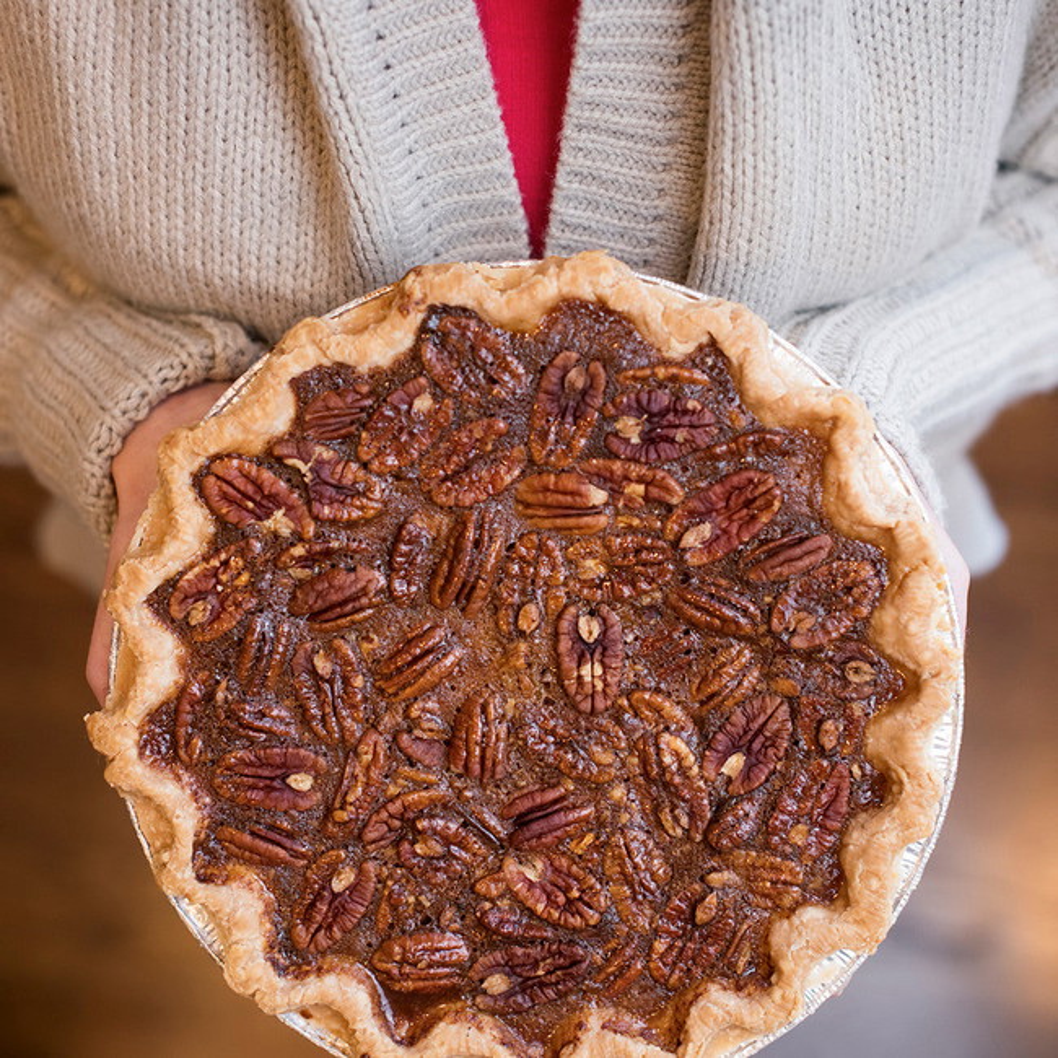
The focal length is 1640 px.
the pie at [533, 669] camera range:
47.6 cm.
depth to the aluminum pie tin at [938, 743]:
46.7 cm.
the pecan half at [528, 975] camera depth:
47.5 cm.
the point at [580, 829] distance from lens:
47.6 cm.
straight-line distance the aluminum pie tin at [938, 743] to the pecan half at [528, 975]:
13.5 cm.
the point at [677, 647] depth:
47.2 cm.
distance from camera to the point at [417, 858]:
47.6 cm.
